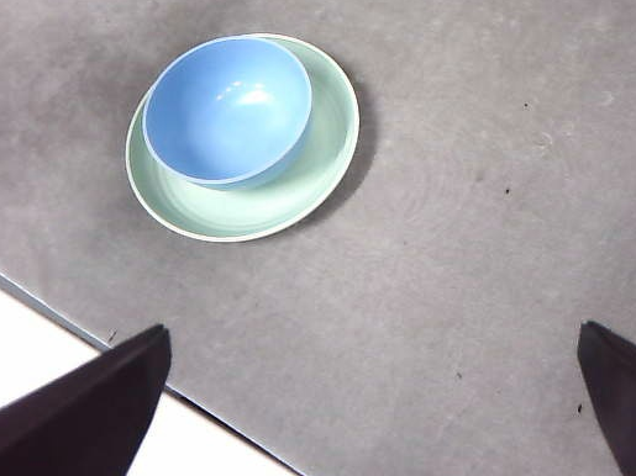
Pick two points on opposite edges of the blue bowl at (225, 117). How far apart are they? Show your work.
Actual size ≈ 13.0 cm
Opposite edges: (197, 183), (258, 38)
Size in pixels = √((258 - 197)² + (183 - 38)²) = 157 px
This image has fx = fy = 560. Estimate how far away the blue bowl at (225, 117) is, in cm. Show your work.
Depth = focal length × actual size / size in pixels = 560 × 13.0 / 157 = 46.4 cm
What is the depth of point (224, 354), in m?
0.421
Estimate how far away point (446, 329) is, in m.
0.408
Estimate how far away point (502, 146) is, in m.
0.460
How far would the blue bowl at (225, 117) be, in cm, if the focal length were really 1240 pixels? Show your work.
Depth = focal length × actual size / size in pixels = 1240 × 13.0 / 157 = 102.7 cm
